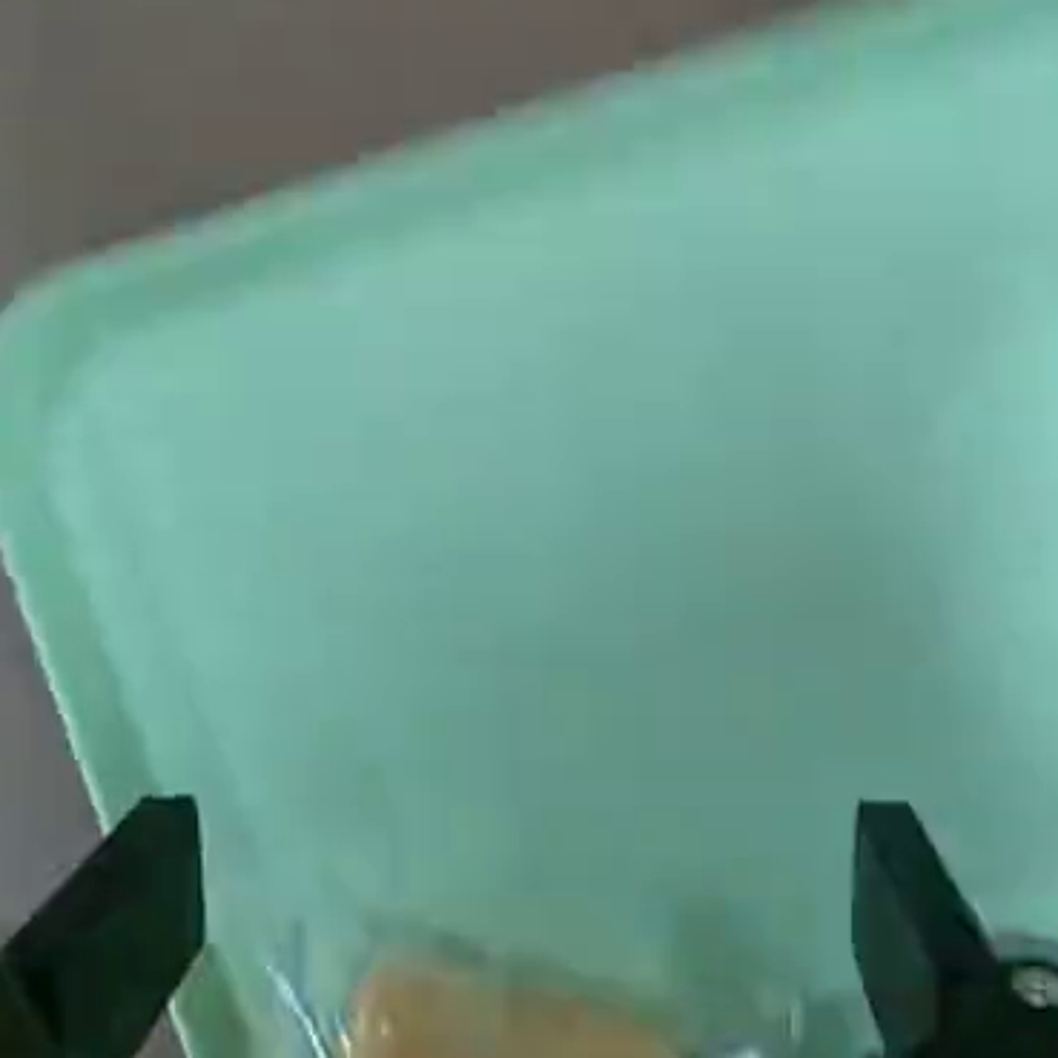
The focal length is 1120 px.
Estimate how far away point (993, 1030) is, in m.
0.09
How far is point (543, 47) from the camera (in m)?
0.23
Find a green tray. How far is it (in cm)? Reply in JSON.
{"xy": [904, 394], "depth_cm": 23.3}
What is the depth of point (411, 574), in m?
0.24
